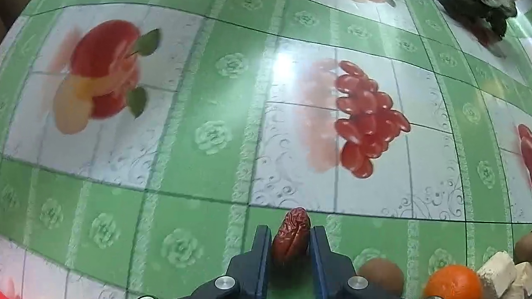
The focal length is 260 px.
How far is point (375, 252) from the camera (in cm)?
13.5
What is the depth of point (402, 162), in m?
0.158
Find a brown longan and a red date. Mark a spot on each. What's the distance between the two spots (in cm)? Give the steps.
Brown longan: pixel (379, 275), depth ≈ 11.0 cm
Red date: pixel (290, 237), depth ≈ 11.6 cm
Difference in the image plane ≈ 4.6 cm
Depth difference = 11.6 - 11.0 = 0.6 cm
Straight-line distance = √(difference in the image plane² + depth difference²) = √(4.6² + 0.6²) = 4.6 cm
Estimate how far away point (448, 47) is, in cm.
22.5
